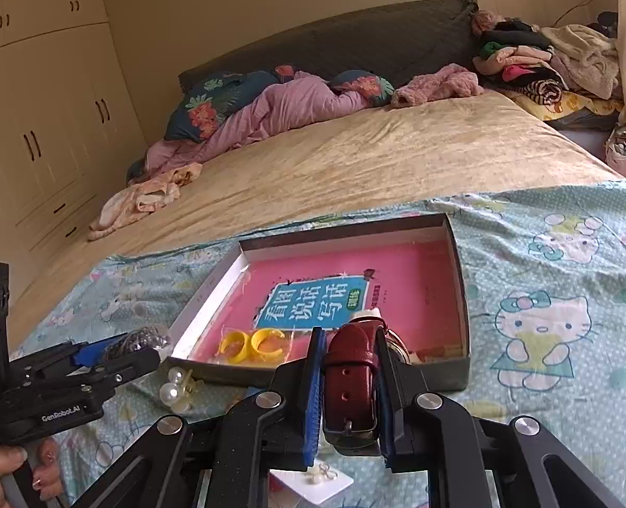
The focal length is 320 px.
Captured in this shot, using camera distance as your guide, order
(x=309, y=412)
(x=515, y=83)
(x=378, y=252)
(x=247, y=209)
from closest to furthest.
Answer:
(x=309, y=412) → (x=378, y=252) → (x=247, y=209) → (x=515, y=83)

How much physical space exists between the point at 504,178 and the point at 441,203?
0.165 meters

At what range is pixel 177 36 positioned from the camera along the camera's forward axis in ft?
6.664

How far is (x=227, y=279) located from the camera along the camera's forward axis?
442 millimetres

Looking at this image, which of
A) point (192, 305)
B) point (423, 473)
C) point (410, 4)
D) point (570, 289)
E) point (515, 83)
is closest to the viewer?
point (423, 473)

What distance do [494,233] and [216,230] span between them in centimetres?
52.1

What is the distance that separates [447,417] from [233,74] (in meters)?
1.891

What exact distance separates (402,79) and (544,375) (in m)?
1.903

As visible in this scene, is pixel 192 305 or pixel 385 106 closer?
pixel 192 305

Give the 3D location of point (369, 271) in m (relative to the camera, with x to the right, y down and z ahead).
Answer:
(0.067, 0.020, 0.379)

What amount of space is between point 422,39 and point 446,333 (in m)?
1.953

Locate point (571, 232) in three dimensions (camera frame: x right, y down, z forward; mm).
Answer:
(326, -29, 312)

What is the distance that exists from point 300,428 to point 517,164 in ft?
2.126

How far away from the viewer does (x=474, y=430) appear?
0.186ft

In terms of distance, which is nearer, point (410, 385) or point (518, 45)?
point (410, 385)

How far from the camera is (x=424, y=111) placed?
110.7cm

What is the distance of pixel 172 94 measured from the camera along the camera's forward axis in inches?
91.74

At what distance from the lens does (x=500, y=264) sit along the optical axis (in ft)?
1.009

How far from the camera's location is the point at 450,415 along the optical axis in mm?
63

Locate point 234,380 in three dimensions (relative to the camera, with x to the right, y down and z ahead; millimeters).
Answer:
(-74, 114, 273)

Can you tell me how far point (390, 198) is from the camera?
1.773 ft

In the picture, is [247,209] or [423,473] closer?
[423,473]

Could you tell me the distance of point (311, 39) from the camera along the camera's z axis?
175.7 cm
